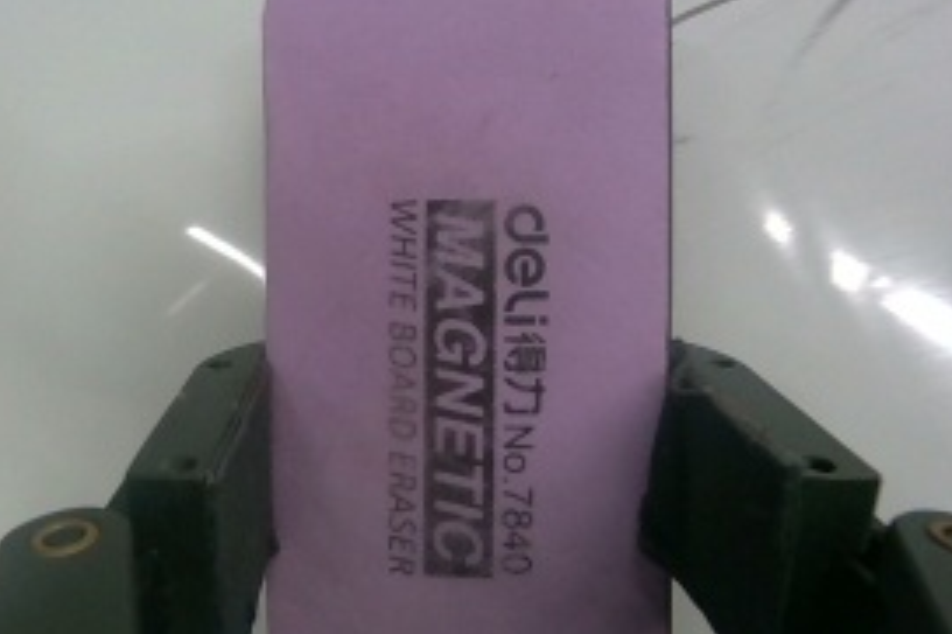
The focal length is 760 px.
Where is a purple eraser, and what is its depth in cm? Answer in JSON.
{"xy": [470, 54], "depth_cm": 8.9}
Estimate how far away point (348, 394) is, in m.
0.094
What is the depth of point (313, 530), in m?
0.096
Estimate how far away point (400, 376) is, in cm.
9.3
